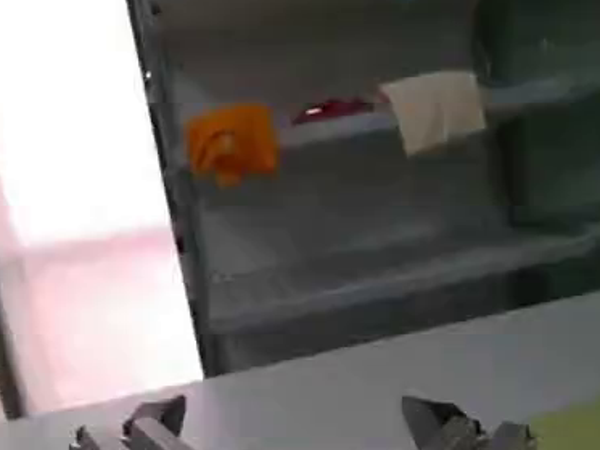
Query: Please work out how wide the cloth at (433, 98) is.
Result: roughly 196 mm
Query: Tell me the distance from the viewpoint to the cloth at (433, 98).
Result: 1146 mm from the camera.
